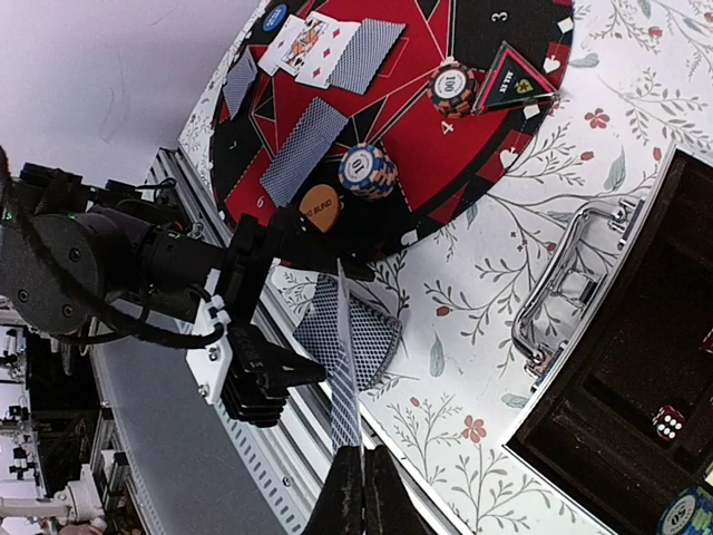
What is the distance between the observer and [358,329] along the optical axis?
0.283m

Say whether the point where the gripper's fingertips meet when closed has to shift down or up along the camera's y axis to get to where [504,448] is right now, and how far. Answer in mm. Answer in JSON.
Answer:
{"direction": "down", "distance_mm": 53}

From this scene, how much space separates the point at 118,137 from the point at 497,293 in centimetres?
68.1

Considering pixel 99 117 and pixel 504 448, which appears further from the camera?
pixel 99 117

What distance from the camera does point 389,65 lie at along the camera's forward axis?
0.322 meters

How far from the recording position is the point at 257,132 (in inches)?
16.94

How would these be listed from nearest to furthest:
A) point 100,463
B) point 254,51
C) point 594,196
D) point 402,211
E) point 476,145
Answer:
point 594,196
point 476,145
point 402,211
point 254,51
point 100,463

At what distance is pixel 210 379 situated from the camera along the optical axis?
172 millimetres

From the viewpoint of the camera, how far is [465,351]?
0.813ft

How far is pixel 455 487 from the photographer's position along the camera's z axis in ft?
0.764

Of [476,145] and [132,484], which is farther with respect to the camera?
[132,484]

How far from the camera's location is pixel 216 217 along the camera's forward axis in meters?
0.461

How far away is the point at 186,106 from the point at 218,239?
0.352 metres

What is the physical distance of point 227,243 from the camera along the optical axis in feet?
1.420

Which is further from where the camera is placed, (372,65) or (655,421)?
(372,65)

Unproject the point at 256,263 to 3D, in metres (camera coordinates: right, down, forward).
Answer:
(-0.060, -0.001, 0.217)

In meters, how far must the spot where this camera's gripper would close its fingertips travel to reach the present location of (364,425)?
0.206

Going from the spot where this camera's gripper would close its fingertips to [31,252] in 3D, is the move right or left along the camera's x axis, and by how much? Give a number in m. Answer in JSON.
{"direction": "left", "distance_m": 0.152}

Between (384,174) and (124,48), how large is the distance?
0.541 m

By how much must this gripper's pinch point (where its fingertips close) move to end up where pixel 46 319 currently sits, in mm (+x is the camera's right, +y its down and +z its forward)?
(-149, -27, 43)

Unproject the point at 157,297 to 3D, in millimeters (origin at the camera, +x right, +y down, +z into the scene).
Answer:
(-126, 20, 216)

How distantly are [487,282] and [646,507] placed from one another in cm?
18.1

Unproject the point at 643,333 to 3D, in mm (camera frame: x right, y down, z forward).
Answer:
(160, 38, 169)

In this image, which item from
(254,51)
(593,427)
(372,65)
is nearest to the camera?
(593,427)

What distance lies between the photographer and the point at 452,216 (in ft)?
0.871

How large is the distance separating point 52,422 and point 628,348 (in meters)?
3.908

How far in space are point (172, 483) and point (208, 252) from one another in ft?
1.492
